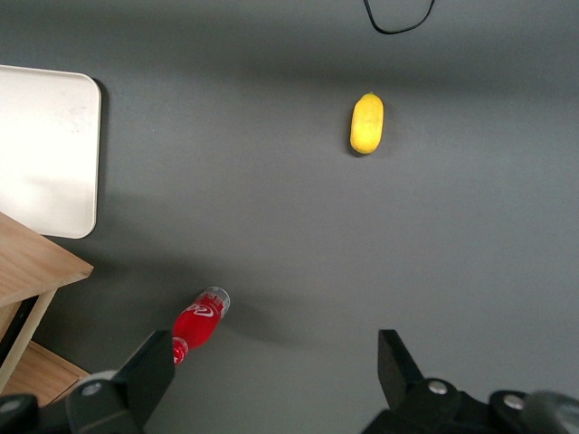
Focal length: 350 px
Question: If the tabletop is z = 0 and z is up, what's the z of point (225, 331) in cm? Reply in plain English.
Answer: Relative to the tabletop, the height of point (225, 331) is 0.0 cm.

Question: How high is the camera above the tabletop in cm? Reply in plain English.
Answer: The lens's height over the tabletop is 57.6 cm.

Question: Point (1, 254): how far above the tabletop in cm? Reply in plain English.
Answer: Measured up from the tabletop, point (1, 254) is at 24.9 cm.

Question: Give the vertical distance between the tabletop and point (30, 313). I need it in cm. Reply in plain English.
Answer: Relative to the tabletop, the height of point (30, 313) is 23.0 cm.

